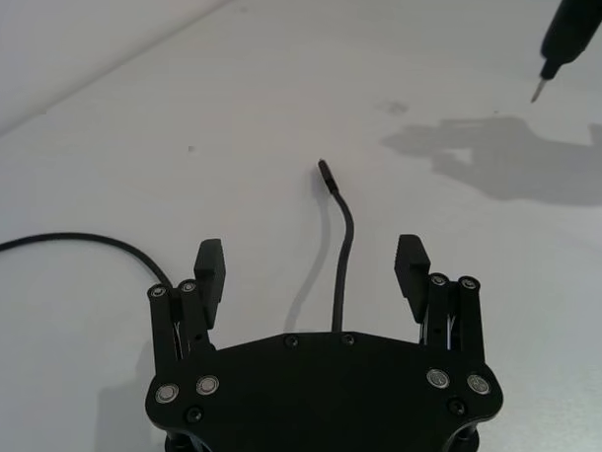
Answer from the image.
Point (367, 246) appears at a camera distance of twenty-eight centimetres.
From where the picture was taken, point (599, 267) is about twenty-six centimetres away.
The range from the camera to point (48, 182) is thirty-two centimetres.
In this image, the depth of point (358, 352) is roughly eleven centimetres.
